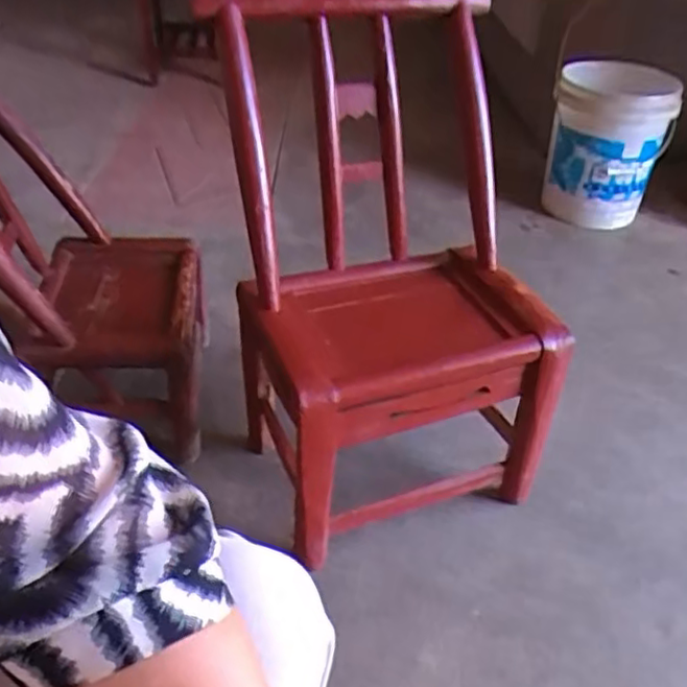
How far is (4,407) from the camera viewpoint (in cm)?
25.7

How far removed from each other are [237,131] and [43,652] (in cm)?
60.8

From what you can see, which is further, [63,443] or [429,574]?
[429,574]

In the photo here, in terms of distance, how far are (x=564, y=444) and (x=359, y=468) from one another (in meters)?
0.338

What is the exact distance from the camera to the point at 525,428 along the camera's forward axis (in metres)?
0.922

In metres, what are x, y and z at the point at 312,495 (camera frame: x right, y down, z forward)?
(-0.036, 0.181, 0.814)

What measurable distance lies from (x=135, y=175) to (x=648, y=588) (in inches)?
54.32

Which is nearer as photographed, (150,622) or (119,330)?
(150,622)

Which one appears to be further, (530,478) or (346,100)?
(530,478)

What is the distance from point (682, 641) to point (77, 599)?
2.856 ft

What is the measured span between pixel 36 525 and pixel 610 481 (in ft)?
3.265

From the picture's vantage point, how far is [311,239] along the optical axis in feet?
4.949

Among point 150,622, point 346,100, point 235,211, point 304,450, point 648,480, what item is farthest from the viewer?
point 235,211

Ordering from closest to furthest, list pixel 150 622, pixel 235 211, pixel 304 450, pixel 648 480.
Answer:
pixel 150 622
pixel 304 450
pixel 648 480
pixel 235 211

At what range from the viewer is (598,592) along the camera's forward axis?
0.902m

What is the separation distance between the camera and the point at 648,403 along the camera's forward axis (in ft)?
4.094

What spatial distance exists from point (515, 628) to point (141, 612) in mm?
707

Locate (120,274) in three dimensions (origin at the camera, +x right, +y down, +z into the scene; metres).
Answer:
(-0.331, -0.103, 1.044)

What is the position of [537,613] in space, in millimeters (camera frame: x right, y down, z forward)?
(253, 352, 876)

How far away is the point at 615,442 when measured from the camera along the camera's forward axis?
1.155 m

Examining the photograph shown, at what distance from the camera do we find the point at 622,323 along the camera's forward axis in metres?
1.406

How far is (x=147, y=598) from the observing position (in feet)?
0.904

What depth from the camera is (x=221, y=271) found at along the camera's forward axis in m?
1.421
